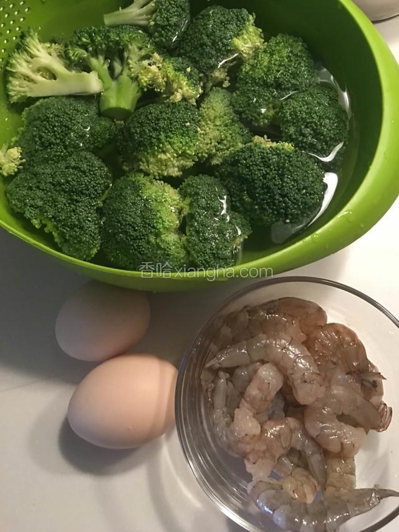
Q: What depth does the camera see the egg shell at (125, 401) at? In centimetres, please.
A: About 40.0 centimetres
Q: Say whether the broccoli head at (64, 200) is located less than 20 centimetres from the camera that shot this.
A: No
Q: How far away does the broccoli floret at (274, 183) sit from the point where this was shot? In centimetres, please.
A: About 40.8 centimetres
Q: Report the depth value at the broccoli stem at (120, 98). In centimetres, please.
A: About 43.5 centimetres
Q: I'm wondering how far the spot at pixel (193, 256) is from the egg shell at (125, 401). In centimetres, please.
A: About 8.2 centimetres
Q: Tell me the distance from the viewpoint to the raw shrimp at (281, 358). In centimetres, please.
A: About 39.6 centimetres
